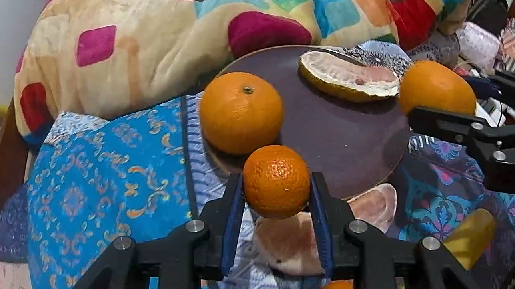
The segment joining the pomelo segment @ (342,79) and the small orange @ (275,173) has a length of 0.159 meters.
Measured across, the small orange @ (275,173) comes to 0.030 meters.
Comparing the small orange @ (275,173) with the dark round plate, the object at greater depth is the dark round plate.
